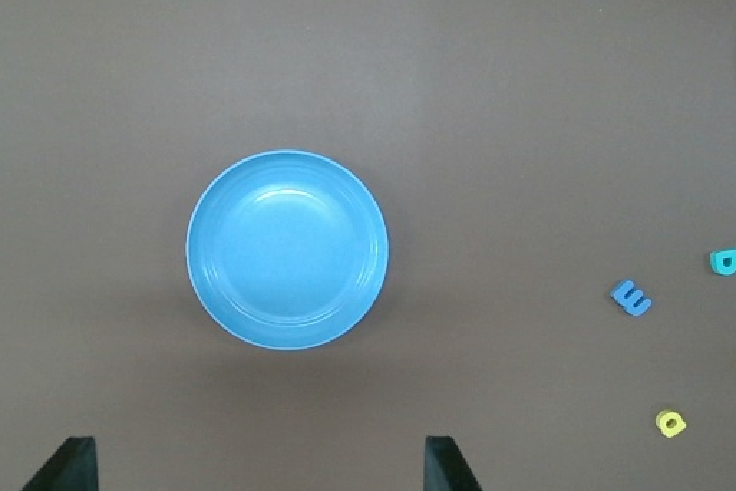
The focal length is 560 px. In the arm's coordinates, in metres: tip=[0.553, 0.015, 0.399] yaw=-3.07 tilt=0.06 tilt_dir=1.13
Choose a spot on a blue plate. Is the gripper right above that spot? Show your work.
Blue plate: at (287, 250)
Going straight down, the gripper lands at: (298, 246)
Error right in the picture ≈ -0.010 m
Error up in the picture ≈ -0.004 m
Picture right, in the arm's axes = (cos(yaw), sin(yaw)) = (cos(-3.07), sin(-3.07)) = (-0.997, -0.072)
Picture up, in the arm's axes = (-sin(yaw), cos(yaw)) = (0.072, -0.997)
Move = error right × picture right + error up × picture up = -0.010 × (-0.997, -0.072) + (-0.004) × (0.072, -0.997) = (0.010, 0.005) m
New position = tip + move = (0.553, 0.015) + (0.010, 0.005) = (0.563, 0.020) m
Length of the move = √(0.010² + 0.005²) = 0.011 m
Lined up (within 0.02 m)? 0.011 < 0.02, so yes
